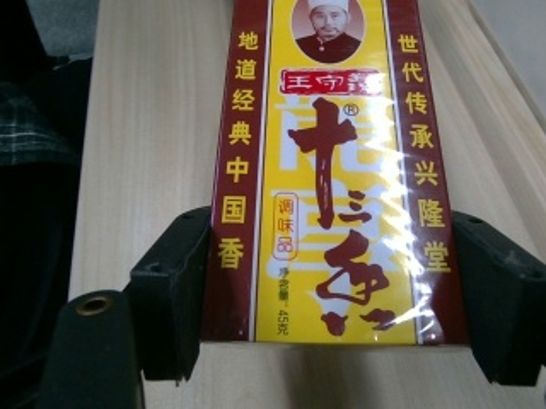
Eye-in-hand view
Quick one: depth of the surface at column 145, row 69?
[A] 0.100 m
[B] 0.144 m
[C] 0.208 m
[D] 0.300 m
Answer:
C
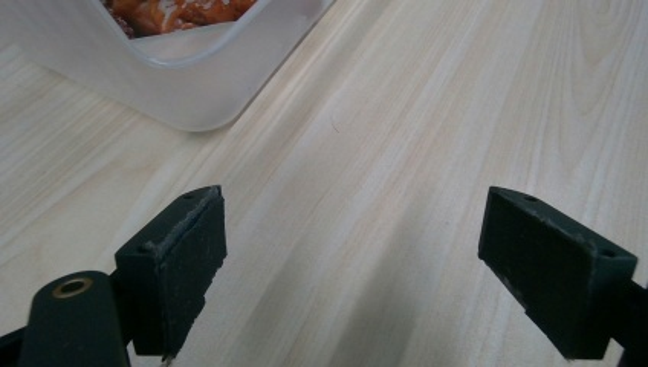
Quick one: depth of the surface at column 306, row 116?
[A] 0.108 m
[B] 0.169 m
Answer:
B
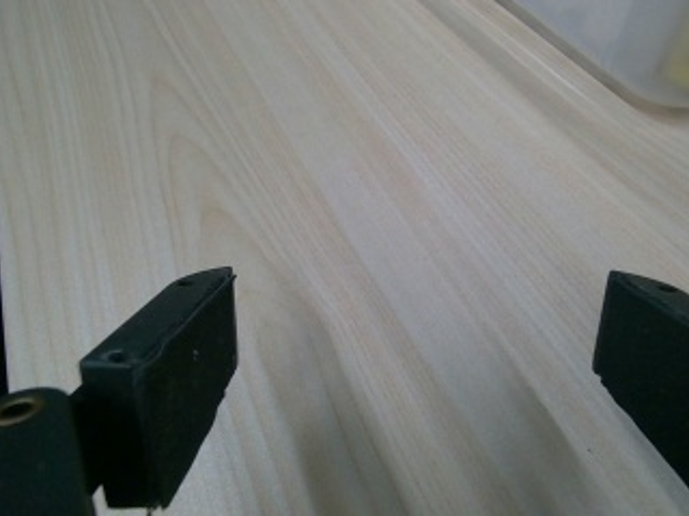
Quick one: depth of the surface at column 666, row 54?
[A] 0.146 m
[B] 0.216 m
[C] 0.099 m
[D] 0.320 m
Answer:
A
